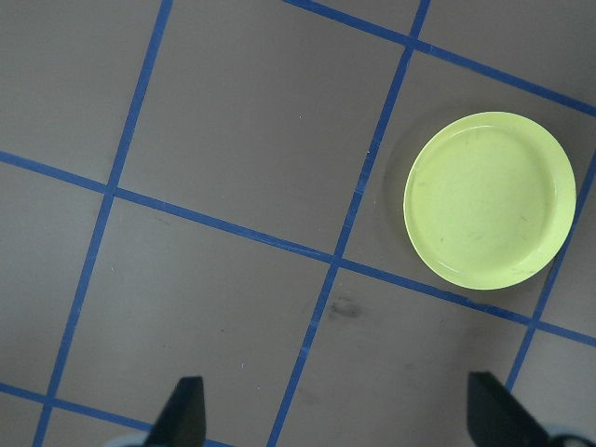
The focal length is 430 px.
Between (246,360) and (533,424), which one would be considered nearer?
(533,424)

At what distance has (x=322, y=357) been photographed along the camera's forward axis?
1.533ft

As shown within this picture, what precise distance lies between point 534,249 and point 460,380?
0.17 m

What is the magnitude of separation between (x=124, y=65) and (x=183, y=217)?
0.520 ft

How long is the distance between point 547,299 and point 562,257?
4.9cm

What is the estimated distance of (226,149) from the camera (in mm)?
435

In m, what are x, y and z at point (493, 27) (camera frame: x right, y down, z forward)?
(0.195, -0.199, 0.437)

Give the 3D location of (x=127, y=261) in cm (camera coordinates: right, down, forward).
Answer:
(-17.9, 3.9, 44.2)

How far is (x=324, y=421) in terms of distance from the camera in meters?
0.48

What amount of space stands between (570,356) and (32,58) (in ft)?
2.12

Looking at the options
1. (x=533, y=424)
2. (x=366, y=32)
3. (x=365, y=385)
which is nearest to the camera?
(x=533, y=424)

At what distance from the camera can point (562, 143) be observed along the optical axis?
456mm

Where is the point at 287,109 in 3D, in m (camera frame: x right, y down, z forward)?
(-0.015, -0.114, 0.434)

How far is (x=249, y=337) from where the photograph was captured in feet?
1.51

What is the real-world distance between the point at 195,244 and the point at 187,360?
0.414ft

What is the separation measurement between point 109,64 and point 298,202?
0.23 metres

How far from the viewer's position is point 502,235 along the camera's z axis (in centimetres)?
45.8

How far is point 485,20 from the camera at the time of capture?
0.44 m

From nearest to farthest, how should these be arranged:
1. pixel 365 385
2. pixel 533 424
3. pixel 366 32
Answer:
pixel 533 424
pixel 366 32
pixel 365 385

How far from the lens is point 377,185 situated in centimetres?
44.9

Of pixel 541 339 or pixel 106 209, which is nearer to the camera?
pixel 106 209

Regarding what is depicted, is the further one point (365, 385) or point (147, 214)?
point (365, 385)

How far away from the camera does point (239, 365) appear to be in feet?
1.52
